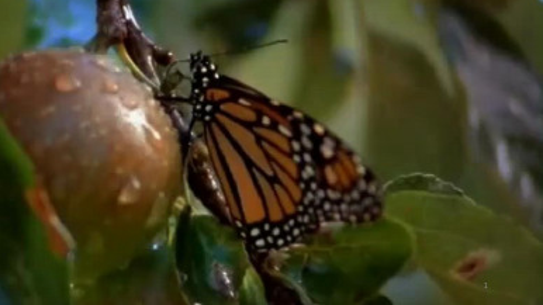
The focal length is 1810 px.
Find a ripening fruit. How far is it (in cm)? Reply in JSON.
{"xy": [90, 148], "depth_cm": 42.3}
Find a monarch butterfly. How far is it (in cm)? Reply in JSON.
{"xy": [276, 163], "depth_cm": 48.3}
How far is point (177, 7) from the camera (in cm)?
72.2
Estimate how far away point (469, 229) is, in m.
0.543
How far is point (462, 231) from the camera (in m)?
0.541
